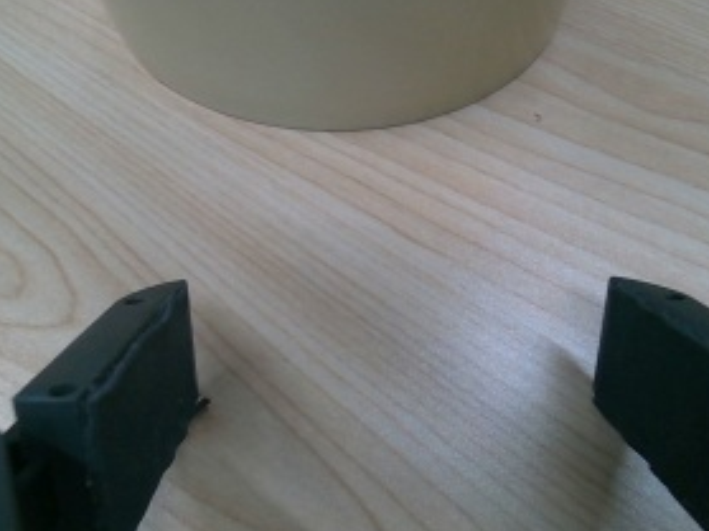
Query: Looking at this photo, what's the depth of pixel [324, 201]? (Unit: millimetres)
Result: Estimated at 126 mm.
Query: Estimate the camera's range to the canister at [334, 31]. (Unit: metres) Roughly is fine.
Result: It's about 0.11 m away.
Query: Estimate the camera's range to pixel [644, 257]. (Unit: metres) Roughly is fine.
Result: I'd estimate 0.12 m.
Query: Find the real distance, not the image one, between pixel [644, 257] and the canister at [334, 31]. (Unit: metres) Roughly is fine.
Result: About 0.08 m apart.
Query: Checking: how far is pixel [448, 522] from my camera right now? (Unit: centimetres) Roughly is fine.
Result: Maybe 9 cm.
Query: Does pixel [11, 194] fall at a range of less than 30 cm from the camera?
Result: yep
